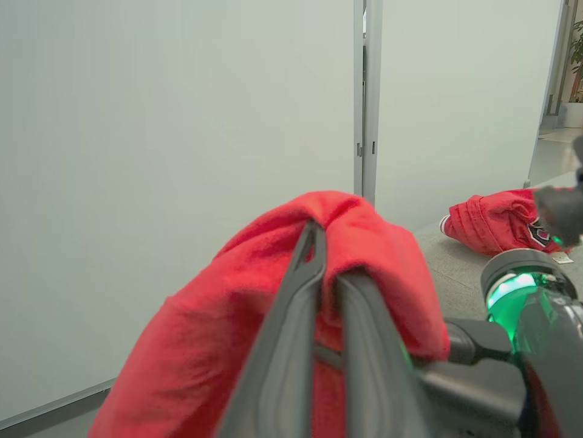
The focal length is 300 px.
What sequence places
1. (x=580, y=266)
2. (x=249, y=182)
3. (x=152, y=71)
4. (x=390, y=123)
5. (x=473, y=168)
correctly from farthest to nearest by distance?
(x=473, y=168), (x=390, y=123), (x=249, y=182), (x=152, y=71), (x=580, y=266)

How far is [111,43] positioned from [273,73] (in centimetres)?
27.0

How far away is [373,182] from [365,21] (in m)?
0.385

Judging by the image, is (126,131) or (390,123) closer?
(126,131)

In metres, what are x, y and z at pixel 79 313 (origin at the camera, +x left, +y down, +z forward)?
(0.385, 0.172, 0.572)

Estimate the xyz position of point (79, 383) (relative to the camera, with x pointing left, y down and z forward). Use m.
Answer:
(0.417, 0.325, 0.617)

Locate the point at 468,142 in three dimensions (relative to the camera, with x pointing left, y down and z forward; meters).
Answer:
(-0.581, -0.252, 0.921)

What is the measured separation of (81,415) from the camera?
597 millimetres

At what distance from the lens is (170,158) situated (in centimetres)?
55.6

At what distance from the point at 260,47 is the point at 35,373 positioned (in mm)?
728

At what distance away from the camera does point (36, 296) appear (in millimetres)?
529

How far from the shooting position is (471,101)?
86.7 centimetres

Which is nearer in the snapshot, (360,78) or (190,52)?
(190,52)

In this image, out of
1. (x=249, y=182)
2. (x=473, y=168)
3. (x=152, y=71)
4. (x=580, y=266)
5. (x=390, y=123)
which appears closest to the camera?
(x=580, y=266)

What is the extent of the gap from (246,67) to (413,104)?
1.536ft

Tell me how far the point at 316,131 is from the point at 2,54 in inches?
20.51

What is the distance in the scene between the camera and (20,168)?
460 mm

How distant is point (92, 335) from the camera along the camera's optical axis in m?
0.595

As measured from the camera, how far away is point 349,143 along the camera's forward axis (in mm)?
726

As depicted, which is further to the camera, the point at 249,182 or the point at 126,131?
the point at 249,182

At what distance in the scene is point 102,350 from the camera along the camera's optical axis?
615 mm

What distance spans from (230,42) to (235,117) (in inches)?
5.12

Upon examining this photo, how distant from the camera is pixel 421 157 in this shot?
0.850 meters
